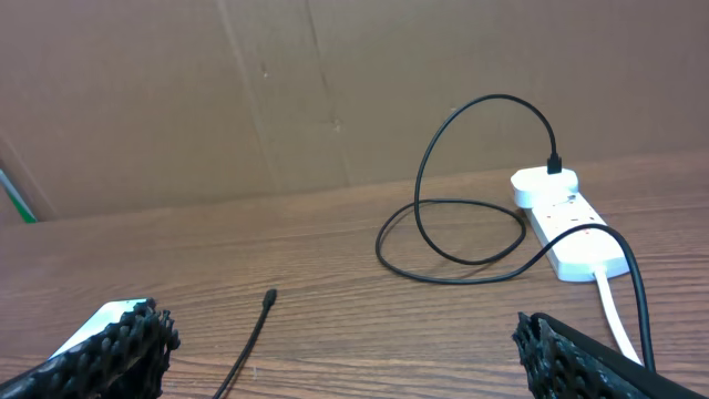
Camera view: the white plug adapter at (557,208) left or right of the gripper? right
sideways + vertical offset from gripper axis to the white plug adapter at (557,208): right by 9.0 inches, down by 4.2 inches
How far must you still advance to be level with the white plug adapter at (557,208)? approximately 11.4 inches
